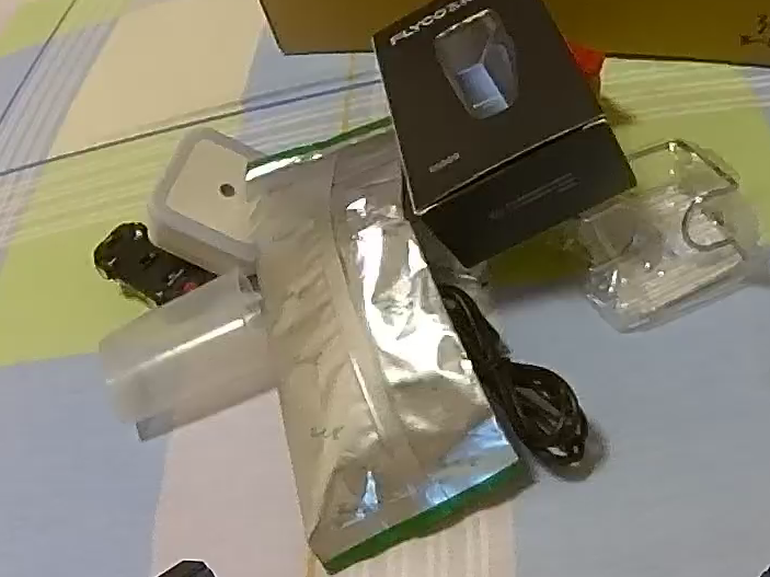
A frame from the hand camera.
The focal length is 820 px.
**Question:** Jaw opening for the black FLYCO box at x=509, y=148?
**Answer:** about 0.077 m

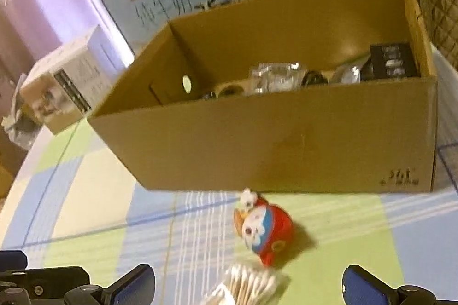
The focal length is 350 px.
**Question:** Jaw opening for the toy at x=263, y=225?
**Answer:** about 0.041 m

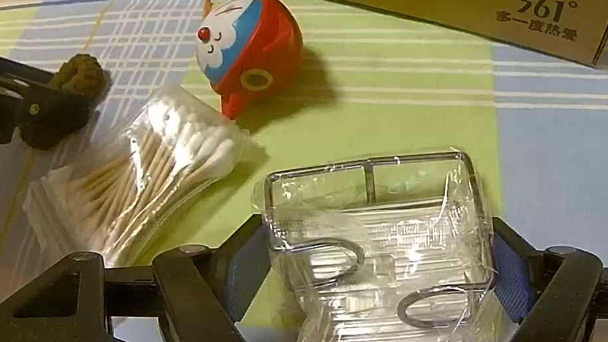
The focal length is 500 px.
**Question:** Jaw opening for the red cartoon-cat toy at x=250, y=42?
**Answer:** about 0.042 m

